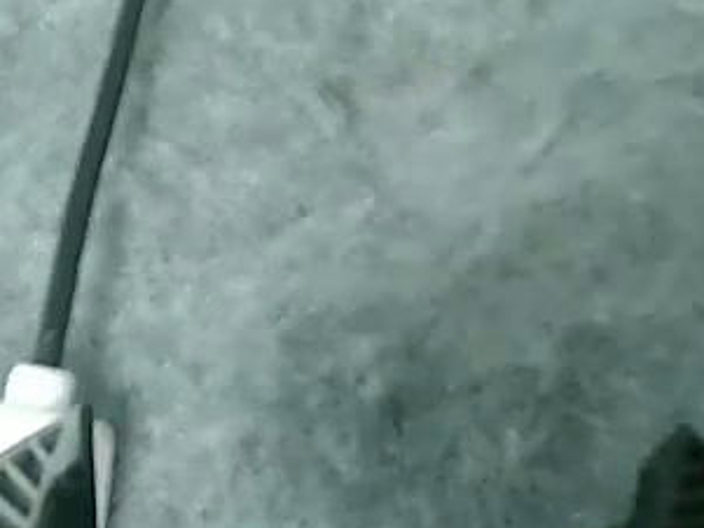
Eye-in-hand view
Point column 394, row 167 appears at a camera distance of one hundred seventy-two millimetres.
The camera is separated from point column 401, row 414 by one hundred sixty-one millimetres.
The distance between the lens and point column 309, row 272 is one hundred sixty-nine millimetres.
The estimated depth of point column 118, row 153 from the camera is one hundred eighty-one millimetres.
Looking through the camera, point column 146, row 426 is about one hundred sixty-six millimetres away.
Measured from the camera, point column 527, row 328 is one hundred sixty-two millimetres away.
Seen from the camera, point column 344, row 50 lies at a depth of one hundred eighty millimetres.
